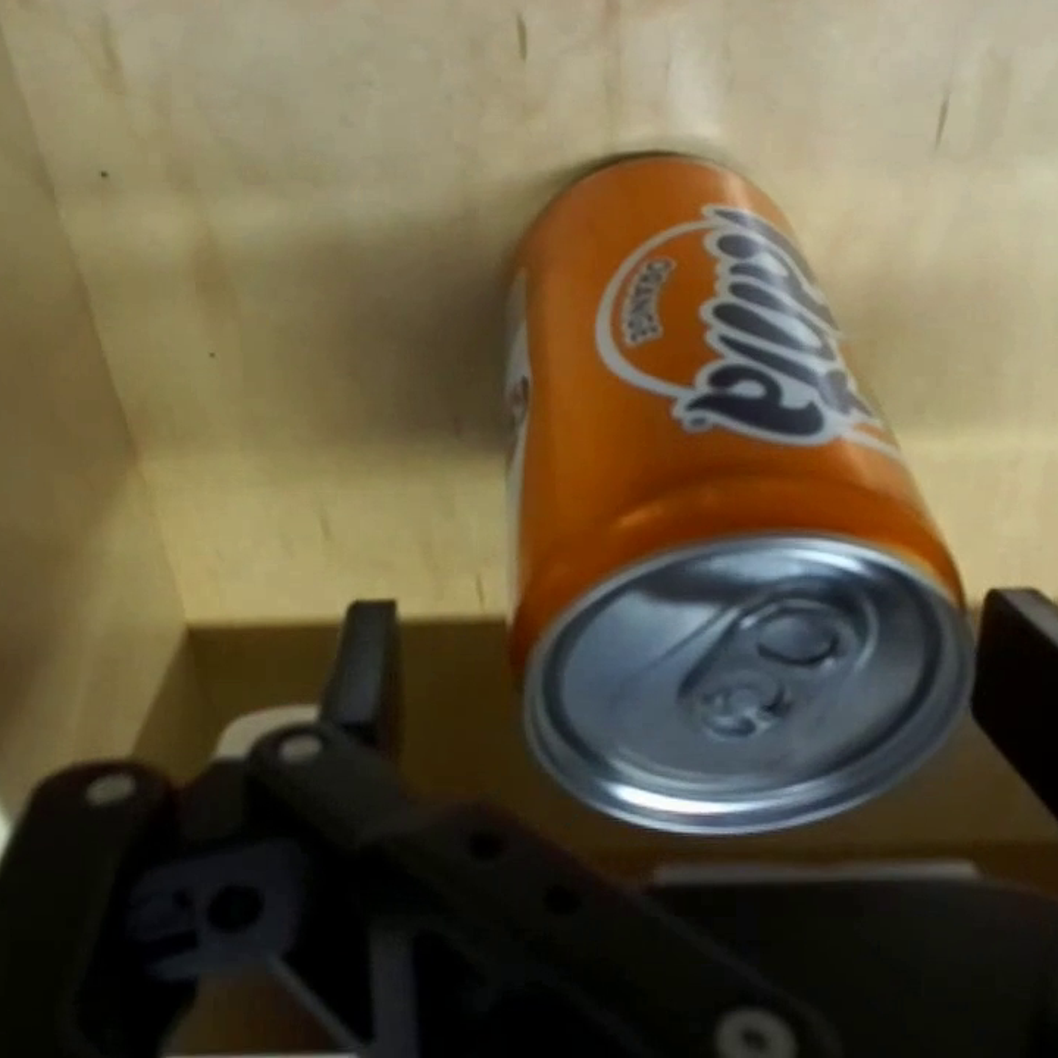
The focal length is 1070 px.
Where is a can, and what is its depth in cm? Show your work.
Pixel: (742, 648)
Opposite edges: (515, 527), (901, 457)
Apparent size = √((901 − 515)² + (527 − 457)²) = 392 px
Actual size ≈ 4.9 cm
Depth = focal length × actual size ÷ apparent size = 1070 × 4.9 ÷ 392 = 13.4 cm
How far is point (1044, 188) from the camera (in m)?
0.196
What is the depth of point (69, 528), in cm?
20.0
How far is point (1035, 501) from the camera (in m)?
0.243
